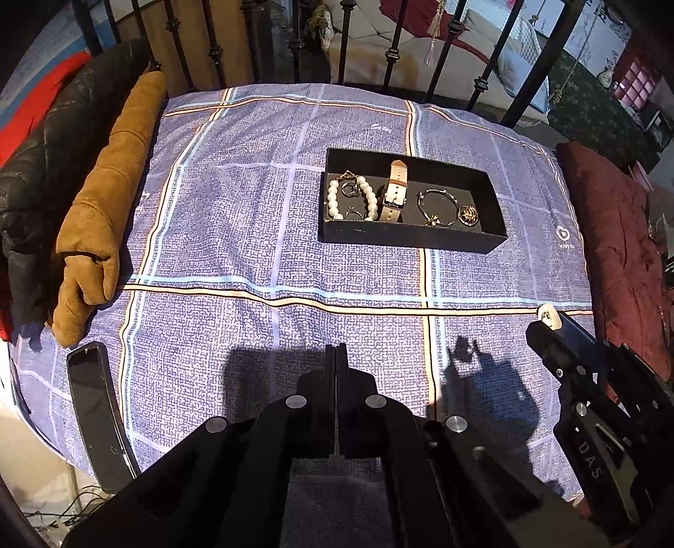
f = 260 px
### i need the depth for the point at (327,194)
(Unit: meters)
0.275 meters

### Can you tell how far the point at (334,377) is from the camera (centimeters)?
9.8 centimeters

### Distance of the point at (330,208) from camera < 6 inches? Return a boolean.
false

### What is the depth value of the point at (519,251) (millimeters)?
272 millimeters

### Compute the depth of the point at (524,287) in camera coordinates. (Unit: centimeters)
25.7 centimeters

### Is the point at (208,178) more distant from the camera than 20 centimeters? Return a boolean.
true

